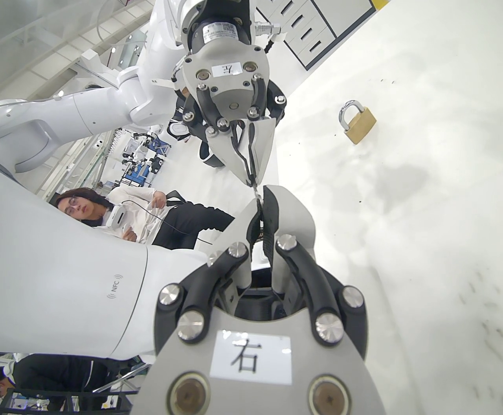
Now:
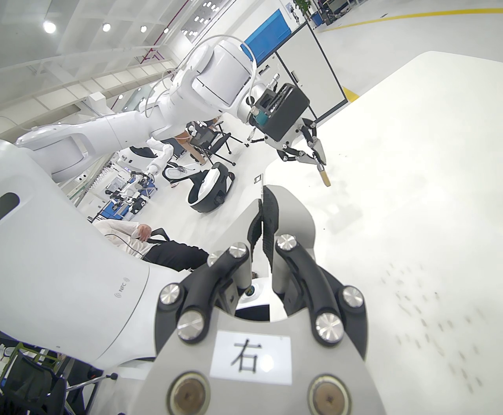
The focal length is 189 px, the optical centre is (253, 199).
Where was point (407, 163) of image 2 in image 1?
out of view
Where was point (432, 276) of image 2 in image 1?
out of view
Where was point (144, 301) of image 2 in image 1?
[146, 292]
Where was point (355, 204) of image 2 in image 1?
[414, 164]
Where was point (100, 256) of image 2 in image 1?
[84, 253]
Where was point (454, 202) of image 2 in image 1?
out of view
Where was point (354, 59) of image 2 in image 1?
out of view
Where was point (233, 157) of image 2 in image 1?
hidden
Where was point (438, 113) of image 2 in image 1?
out of view
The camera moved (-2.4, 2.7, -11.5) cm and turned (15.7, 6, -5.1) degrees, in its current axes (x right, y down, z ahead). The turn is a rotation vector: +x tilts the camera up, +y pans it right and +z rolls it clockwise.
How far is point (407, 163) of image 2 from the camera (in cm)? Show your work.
In image 1: out of view, so can't triangulate
Estimated depth ≈ 32.1 cm
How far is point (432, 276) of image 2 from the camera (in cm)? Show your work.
In image 1: out of view, so can't triangulate
Estimated depth ≈ 21.0 cm
